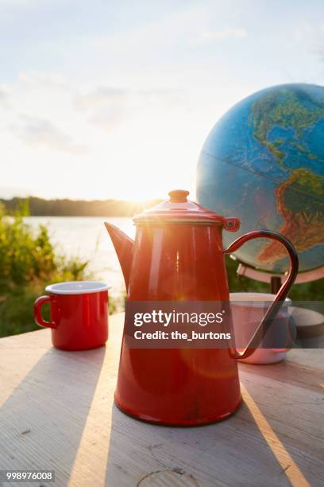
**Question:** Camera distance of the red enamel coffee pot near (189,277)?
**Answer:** I'd say 48.2 centimeters.

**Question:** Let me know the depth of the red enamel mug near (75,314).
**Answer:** It's 63.9 centimeters away.

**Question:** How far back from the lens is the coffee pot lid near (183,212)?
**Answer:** The depth is 48.4 centimeters.

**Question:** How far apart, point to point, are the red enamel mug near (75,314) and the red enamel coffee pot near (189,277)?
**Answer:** Estimated: 21.4 centimeters.

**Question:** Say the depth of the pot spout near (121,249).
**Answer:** I'd say 54.6 centimeters.

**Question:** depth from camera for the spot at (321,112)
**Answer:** It's about 68.8 centimeters away.

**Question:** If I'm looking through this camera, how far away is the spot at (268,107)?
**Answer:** About 70.9 centimeters.

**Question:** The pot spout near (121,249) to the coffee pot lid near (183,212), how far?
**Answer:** approx 9.5 centimeters

